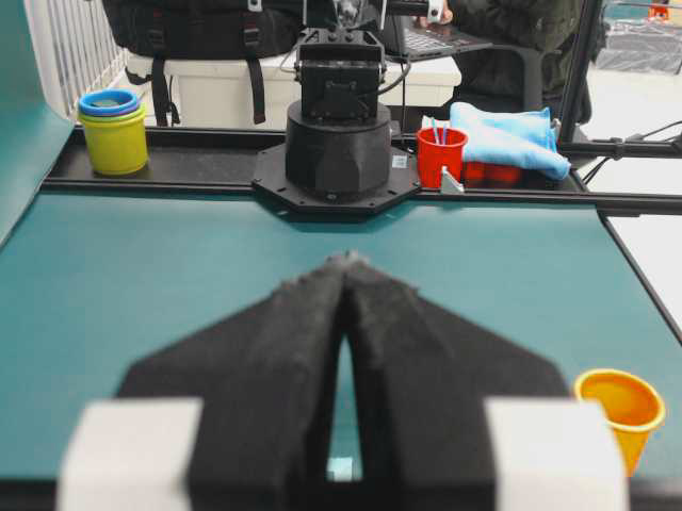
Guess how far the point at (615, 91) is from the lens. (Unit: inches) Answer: 111.5 in
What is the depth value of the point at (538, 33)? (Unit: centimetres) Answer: 156.0 cm
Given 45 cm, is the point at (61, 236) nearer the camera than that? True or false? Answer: False
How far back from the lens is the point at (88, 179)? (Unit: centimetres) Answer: 86.0 cm
